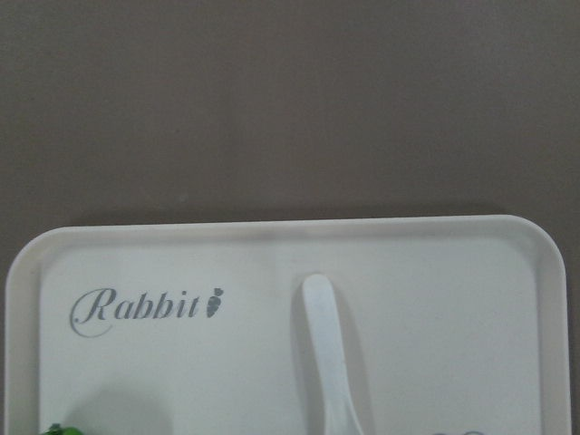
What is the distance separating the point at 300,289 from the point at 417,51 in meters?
0.156

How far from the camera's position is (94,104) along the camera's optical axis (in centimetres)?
24.8

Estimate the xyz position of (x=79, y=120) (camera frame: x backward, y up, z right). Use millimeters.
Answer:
(-247, 58, -124)

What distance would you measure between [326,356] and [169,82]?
183 millimetres

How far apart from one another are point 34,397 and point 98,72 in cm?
19.1

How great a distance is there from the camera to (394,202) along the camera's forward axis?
0.806 feet

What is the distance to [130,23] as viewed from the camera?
0.820 feet

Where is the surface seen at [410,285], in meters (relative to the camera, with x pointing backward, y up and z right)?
(-0.242, -0.037, 0.069)

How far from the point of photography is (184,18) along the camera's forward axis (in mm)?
250

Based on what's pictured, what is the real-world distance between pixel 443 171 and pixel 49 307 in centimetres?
24.1

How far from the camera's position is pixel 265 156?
0.809 ft

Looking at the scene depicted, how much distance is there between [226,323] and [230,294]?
1.6 cm

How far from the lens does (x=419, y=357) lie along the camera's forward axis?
0.240m

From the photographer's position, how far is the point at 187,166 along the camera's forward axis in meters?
0.246

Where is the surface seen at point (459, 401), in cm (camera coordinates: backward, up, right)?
(-23.8, -10.3, 9.5)

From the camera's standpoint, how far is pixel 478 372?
239 mm

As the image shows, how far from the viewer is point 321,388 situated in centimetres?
23.9

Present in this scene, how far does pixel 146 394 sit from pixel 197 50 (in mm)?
201
